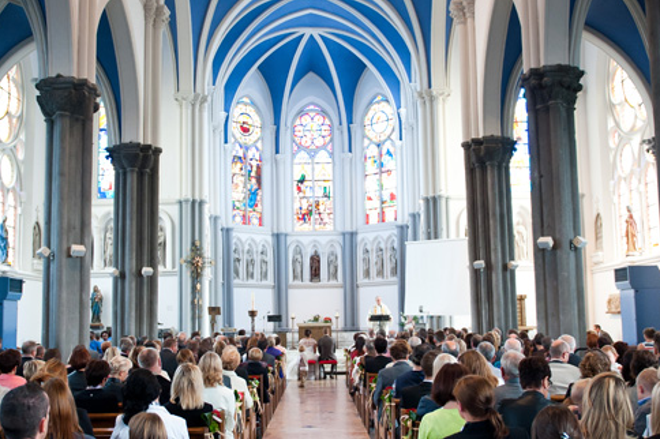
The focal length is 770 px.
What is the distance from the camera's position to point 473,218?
19199mm

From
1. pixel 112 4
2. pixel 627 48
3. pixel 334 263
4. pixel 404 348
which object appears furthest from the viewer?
pixel 334 263

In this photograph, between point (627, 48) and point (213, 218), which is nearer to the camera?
point (627, 48)

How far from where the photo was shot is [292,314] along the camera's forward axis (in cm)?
3910

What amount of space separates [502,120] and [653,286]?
610 centimetres

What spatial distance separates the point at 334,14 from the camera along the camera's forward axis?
3327 cm

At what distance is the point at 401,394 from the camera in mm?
7461

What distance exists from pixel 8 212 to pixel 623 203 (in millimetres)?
20169

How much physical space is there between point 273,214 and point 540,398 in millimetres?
34695

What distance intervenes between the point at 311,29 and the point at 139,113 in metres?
18.5

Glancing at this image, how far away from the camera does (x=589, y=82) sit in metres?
26.9

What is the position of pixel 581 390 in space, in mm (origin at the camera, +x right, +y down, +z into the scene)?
(1762, 1200, 5404)

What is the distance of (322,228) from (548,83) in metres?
26.4

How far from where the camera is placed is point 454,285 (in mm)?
19952

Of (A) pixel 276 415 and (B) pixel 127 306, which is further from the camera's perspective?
(B) pixel 127 306

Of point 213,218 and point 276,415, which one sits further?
point 213,218

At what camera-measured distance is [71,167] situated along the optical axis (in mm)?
13617

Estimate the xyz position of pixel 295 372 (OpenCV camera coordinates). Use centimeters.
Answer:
(-106, 466, 2317)

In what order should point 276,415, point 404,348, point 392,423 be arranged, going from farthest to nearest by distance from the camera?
point 276,415 > point 404,348 > point 392,423

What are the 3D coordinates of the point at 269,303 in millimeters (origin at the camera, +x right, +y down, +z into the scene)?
(-3078, 4244, 38606)

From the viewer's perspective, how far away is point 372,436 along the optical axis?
1058 centimetres

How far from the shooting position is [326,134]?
133 feet

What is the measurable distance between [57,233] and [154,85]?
6.95 meters
